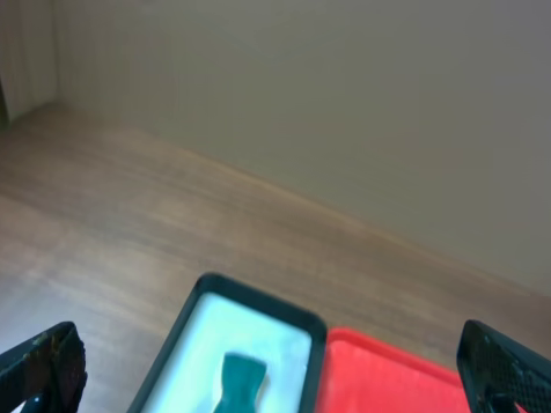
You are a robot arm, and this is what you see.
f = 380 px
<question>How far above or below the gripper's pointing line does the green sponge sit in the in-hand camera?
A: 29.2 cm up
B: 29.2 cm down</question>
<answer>B</answer>
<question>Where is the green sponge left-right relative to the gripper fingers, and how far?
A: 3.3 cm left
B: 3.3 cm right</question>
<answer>A</answer>
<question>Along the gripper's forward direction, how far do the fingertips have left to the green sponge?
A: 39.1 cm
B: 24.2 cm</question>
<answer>B</answer>
